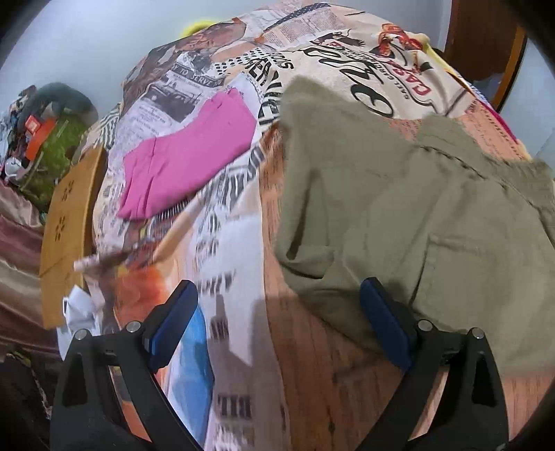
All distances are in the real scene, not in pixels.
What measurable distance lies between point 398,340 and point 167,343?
92 millimetres

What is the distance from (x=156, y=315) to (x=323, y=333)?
87 mm

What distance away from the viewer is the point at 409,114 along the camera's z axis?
0.224 meters

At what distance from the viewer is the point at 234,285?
148mm

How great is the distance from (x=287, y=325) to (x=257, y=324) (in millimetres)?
20

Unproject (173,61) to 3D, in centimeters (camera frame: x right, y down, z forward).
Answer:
(-27.1, -42.0, 38.2)

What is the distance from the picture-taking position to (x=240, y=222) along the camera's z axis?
0.186m

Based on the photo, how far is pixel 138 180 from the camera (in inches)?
11.36

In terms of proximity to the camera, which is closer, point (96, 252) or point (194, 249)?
point (194, 249)

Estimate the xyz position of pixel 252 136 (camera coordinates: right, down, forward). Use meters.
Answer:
(-0.032, -0.103, 0.238)

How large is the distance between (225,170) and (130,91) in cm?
50.8

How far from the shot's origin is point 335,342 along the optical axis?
0.102 m

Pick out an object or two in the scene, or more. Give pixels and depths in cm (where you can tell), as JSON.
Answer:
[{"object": "wooden stool", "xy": [69, 226]}, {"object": "wooden headboard", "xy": [486, 41]}, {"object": "pants", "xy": [398, 194]}, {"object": "folded pink garment", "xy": [187, 156], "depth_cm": 28.4}]

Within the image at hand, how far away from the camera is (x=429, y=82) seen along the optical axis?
230 mm

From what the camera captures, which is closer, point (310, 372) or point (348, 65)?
point (310, 372)

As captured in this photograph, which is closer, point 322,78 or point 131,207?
point 322,78

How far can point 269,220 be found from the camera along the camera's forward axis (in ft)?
0.589

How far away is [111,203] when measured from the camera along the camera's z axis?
29.1cm
